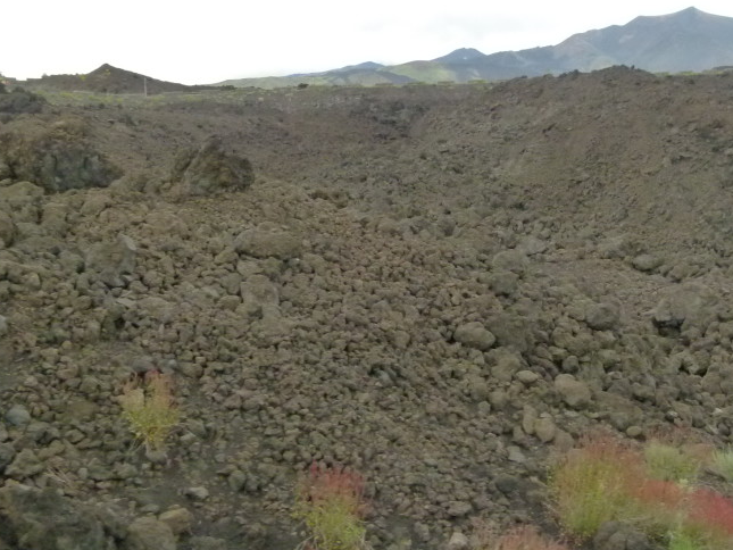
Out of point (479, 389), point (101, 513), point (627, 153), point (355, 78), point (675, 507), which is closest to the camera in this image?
point (101, 513)

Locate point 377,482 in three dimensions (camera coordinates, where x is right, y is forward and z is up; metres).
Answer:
(0.07, 5.91, -1.20)

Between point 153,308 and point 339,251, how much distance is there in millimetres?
1974

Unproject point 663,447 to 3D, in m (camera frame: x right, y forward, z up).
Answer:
(2.07, 7.01, -1.20)

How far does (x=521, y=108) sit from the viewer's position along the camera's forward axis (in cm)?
2358

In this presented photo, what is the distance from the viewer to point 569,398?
24.6 feet

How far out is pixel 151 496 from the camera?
5.54 m

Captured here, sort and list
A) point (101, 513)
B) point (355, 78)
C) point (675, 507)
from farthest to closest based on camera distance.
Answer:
point (355, 78)
point (675, 507)
point (101, 513)

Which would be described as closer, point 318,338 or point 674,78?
point 318,338

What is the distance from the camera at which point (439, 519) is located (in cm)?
577

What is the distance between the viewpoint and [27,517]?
472 cm

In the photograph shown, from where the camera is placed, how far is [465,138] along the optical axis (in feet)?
74.4

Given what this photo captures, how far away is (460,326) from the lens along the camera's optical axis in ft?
25.2

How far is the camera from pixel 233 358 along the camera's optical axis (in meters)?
6.54

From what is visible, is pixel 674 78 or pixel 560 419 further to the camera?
pixel 674 78

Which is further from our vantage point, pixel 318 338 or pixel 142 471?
pixel 318 338

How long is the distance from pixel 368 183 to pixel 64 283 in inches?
528

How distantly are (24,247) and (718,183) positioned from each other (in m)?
13.4

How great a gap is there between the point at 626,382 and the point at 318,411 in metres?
2.93

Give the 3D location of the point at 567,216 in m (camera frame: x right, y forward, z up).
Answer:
(3.57, 17.84, 1.04)

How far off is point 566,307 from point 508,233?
7.41 metres

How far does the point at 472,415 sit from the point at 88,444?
101 inches

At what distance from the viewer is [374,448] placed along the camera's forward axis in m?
6.16
